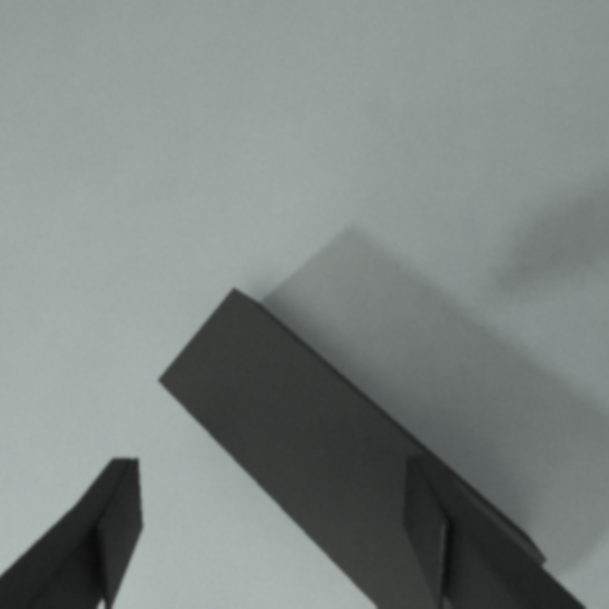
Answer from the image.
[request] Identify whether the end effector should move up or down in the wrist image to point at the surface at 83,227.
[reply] Up
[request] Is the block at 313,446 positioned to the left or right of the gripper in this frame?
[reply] Right
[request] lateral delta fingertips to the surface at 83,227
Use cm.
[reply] 9.1 centimetres to the left
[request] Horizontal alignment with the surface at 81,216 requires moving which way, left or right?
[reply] Left
